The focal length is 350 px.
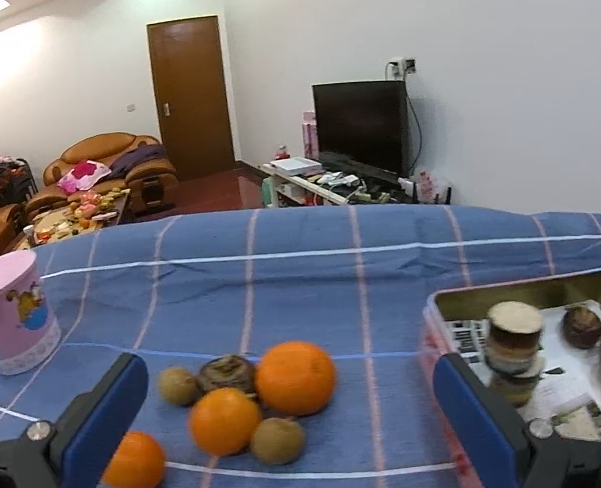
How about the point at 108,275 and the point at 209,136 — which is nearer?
the point at 108,275

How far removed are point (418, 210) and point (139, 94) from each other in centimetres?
416.5

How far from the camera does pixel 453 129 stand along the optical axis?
52.22 inches

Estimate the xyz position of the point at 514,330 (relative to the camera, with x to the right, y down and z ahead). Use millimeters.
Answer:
(111, 43, 150)

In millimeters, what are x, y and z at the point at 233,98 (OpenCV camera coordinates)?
(-822, -1836, 4007)

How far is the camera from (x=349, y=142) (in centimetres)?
180.5

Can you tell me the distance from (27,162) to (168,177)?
2.017 m

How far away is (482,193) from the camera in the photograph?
127.3 centimetres

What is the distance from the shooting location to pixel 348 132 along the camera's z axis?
1.794 metres

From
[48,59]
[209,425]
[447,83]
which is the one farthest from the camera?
[48,59]

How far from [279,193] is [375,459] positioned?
226.2 centimetres

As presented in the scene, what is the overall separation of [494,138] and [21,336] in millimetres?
1444

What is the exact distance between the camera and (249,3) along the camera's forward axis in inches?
112.40

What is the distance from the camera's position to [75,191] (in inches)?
106.16

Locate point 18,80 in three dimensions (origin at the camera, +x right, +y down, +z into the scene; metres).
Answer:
(-3.277, -1.984, 2.694)

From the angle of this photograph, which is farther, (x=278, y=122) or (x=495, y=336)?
(x=278, y=122)

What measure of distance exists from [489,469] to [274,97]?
3.199 metres

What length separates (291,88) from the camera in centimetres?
260.0

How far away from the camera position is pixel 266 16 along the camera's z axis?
262.2cm

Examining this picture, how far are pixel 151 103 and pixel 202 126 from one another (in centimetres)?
72.0

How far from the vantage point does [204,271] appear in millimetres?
291

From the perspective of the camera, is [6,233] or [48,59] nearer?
[6,233]

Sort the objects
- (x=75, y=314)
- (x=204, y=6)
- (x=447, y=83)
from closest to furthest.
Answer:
(x=75, y=314)
(x=447, y=83)
(x=204, y=6)
